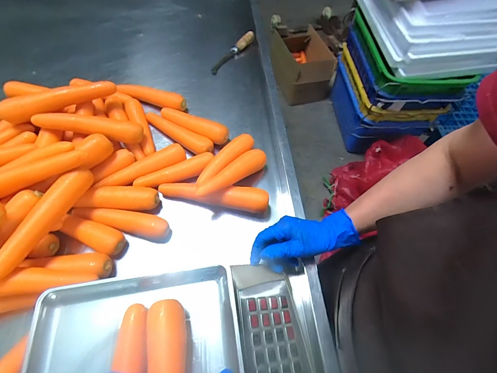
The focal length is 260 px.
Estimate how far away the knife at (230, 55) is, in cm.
78.8
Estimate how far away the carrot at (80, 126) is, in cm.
55.9
